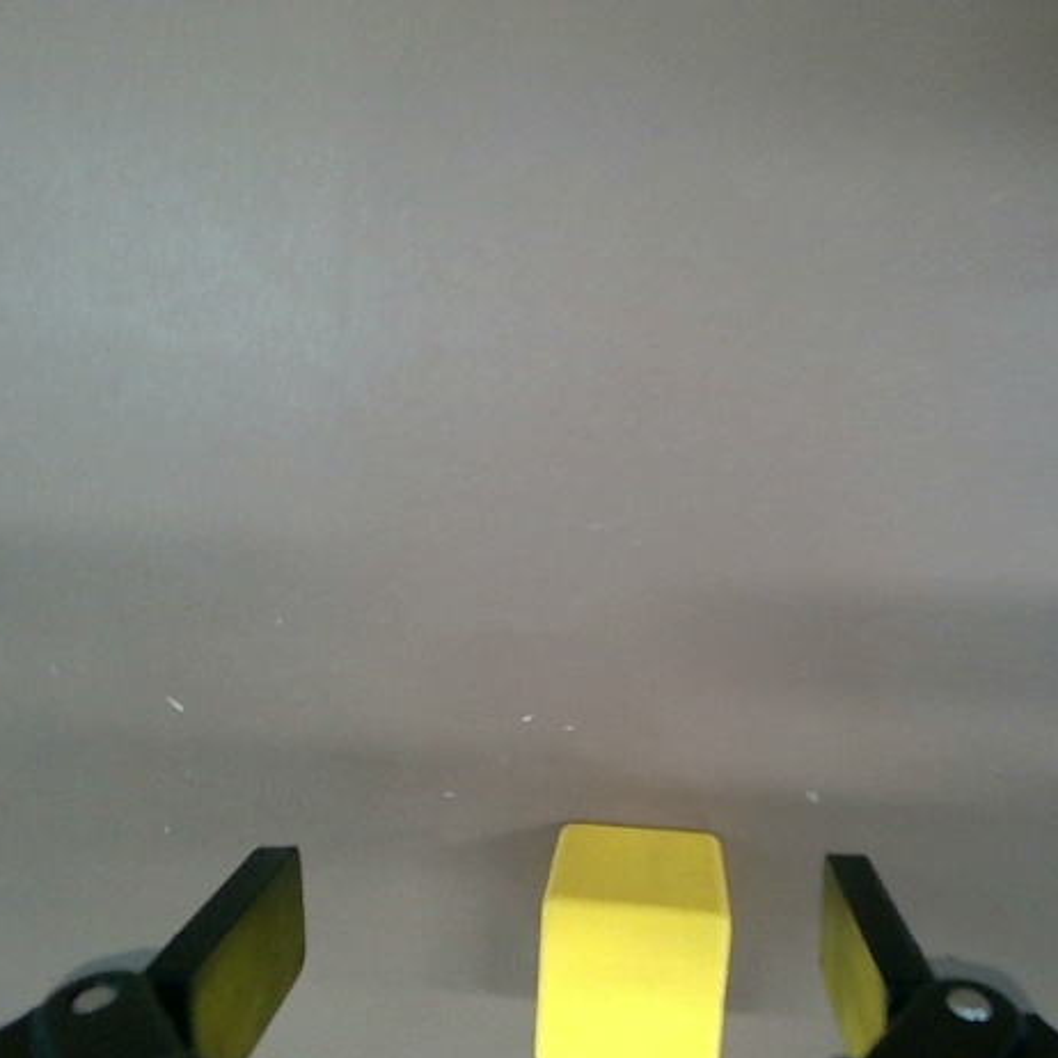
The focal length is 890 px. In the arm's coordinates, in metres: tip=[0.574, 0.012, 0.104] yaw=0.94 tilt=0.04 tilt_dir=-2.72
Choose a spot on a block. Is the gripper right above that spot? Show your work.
Block: at (637, 949)
Spot straight below the gripper: (602, 714)
Offset right in the picture ~ 0.011 m
Offset up in the picture ~ -0.046 m
Picture right, in the arm's axes = (cos(yaw), sin(yaw)) = (cos(0.94), sin(0.94)) = (0.590, 0.808)
Picture up, in the arm's axes = (-sin(yaw), cos(yaw)) = (-0.808, 0.590)
Move = offset right * picture right + offset up * picture up = 0.011 * (0.590, 0.808) + (-0.046) * (-0.808, 0.590) = (0.044, -0.018) m
Target = tip + move = (0.574, 0.012) + (0.044, -0.018) = (0.618, -0.006) m
Distance to move = sqrt(0.044**2 + (-0.018)**2) = 0.048 m
Lined up (within 0.02 m)? 0.048 >= 0.02, so no
